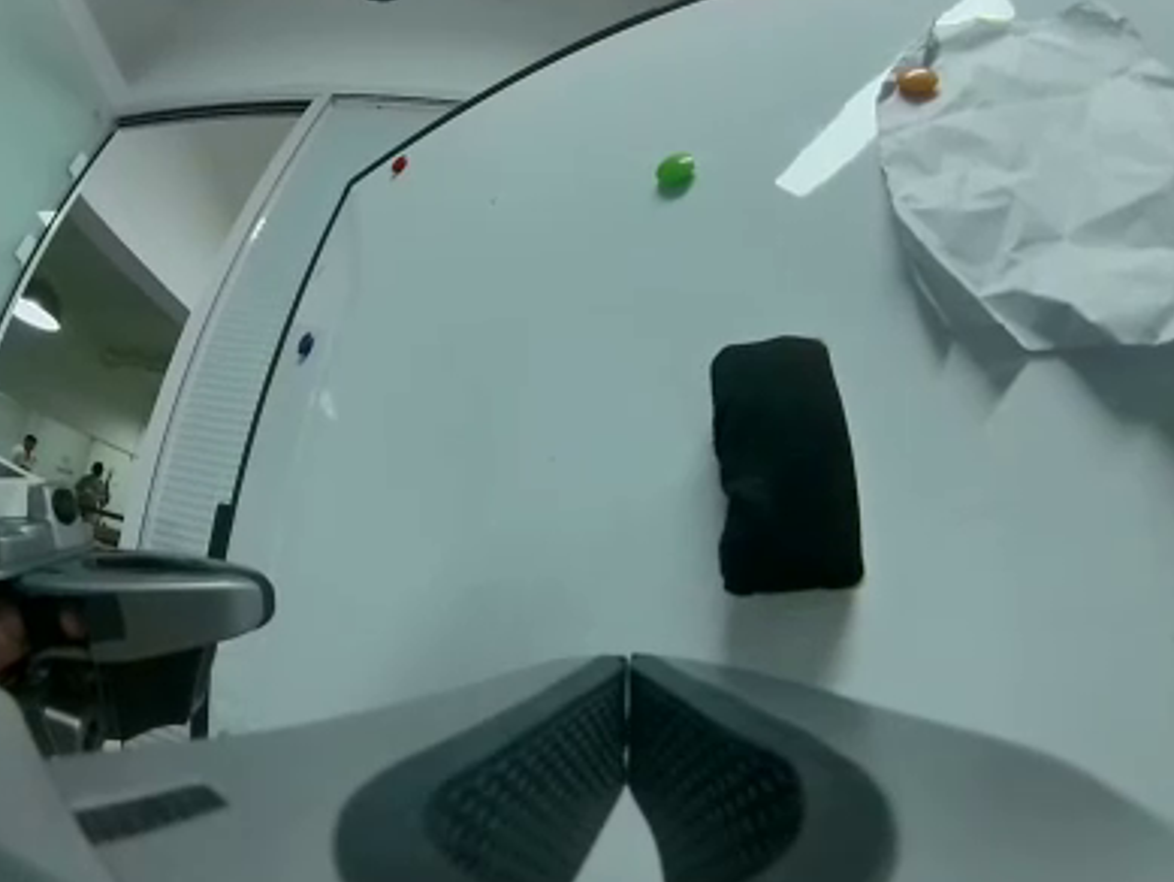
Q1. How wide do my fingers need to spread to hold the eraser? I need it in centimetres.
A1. Around 5.4 cm.

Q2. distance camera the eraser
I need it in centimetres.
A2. Around 17.4 cm.

